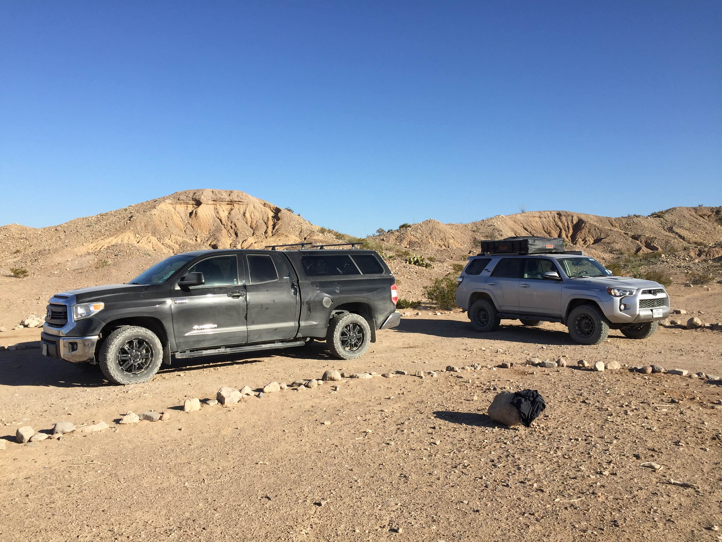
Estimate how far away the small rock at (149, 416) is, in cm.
608.2
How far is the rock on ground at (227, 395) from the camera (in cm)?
669.5
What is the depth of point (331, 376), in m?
7.906
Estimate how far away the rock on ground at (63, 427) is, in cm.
562.9
